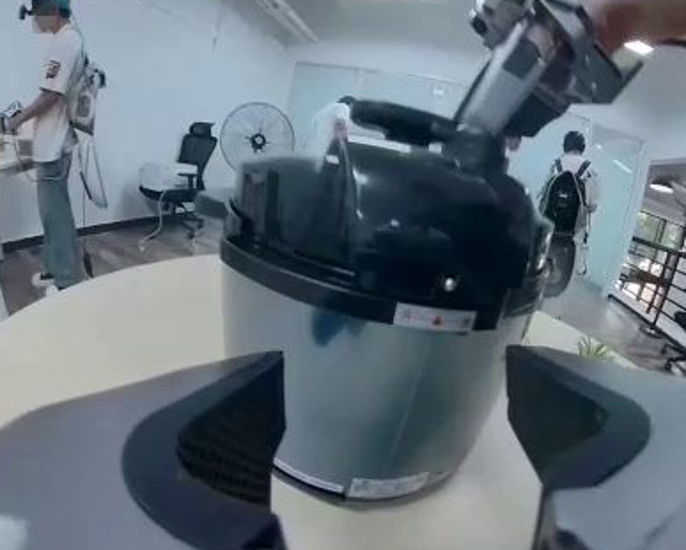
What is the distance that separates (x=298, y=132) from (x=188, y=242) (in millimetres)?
2410

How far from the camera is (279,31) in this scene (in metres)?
3.04

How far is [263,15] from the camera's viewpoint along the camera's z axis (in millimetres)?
2673

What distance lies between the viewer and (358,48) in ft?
10.11

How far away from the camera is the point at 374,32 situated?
291.2cm

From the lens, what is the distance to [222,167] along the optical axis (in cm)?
346.0

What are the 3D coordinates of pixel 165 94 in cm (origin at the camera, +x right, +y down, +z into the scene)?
(-195.5, -174.6, 223.9)

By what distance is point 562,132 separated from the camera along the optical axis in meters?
2.49

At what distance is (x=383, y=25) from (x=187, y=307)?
4417mm

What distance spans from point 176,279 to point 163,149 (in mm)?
2957

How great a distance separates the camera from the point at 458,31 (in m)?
2.51

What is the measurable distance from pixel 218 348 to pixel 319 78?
14.189 ft

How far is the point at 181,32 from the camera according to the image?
6.488 feet

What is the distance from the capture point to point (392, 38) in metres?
2.86

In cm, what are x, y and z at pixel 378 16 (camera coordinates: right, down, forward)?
(33.5, -373.3, 279.2)

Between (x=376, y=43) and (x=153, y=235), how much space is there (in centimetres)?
377.4

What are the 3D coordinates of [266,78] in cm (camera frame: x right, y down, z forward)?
(-126.0, -281.3, 333.3)

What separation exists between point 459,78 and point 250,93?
2.96 metres
